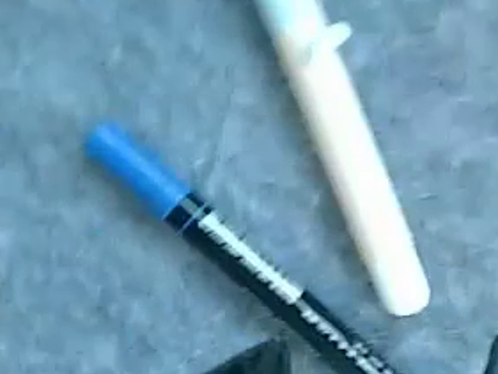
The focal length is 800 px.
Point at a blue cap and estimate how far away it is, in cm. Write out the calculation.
Position in the image: (112, 149)
Endpoints: (95, 130), (176, 204)
Apparent span = sqrt((176 - 95)^2 + (204 - 130)^2) = 110 px
Physical span ≈ 2.4 cm
Distance from the camera = focal length * physical span / apparent span = 800 * 2.4 / 110 = 17.5 cm
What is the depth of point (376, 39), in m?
0.184
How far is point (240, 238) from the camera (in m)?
0.185
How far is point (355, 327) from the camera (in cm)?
19.1
